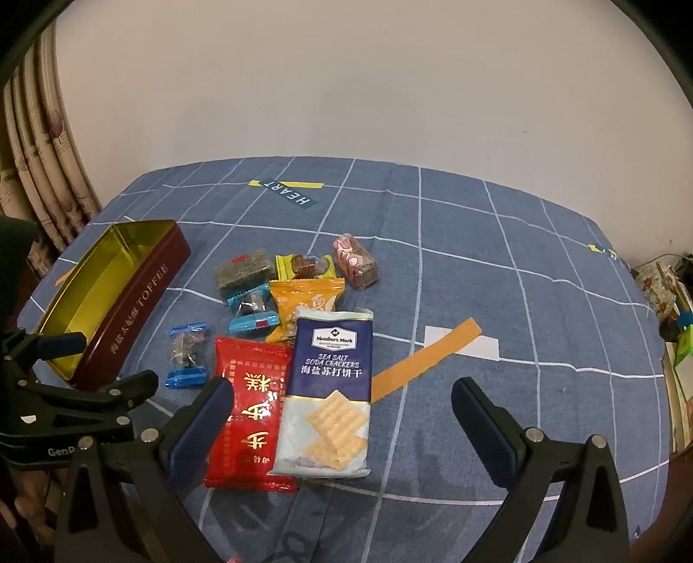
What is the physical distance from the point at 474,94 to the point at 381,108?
0.553ft

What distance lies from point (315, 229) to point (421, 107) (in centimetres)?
29.8

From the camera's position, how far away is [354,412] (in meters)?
0.150

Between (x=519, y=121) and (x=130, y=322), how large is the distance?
63.5cm

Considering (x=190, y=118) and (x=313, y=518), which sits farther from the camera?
(x=190, y=118)

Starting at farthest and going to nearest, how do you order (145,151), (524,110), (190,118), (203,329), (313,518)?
(145,151)
(190,118)
(524,110)
(203,329)
(313,518)

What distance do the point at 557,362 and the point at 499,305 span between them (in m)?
0.088

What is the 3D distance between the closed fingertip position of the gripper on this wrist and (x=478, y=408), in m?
0.069

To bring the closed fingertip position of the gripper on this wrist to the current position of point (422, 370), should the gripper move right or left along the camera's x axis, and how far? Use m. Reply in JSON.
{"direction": "right", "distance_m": 0.064}

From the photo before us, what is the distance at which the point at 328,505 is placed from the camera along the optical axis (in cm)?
14.0

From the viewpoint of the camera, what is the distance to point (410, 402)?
0.612 ft

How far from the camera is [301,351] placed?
17.4 cm

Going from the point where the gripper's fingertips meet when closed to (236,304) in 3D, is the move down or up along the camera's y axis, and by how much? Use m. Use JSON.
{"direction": "up", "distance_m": 0.032}

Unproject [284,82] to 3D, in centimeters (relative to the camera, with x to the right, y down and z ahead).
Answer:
(-10.6, -40.6, 36.5)

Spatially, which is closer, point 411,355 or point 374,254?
point 411,355

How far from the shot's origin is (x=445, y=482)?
0.145 meters

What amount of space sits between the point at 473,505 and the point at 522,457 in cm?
13.3

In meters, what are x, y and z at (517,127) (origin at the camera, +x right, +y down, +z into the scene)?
(0.308, -0.302, 0.316)

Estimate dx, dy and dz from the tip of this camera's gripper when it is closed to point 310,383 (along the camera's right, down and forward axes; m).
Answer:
(-0.021, 0.016, 0.032)

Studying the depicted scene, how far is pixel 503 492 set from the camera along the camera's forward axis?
0.131 m

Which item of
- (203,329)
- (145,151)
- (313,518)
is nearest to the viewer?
(313,518)

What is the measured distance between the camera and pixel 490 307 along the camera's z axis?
0.238 m

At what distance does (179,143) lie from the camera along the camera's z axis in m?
0.500

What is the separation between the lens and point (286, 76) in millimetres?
356

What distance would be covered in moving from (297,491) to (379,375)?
0.357 feet

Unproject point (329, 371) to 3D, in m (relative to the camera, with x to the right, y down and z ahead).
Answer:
(-0.008, 0.046, 0.166)

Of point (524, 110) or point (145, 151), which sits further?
point (145, 151)
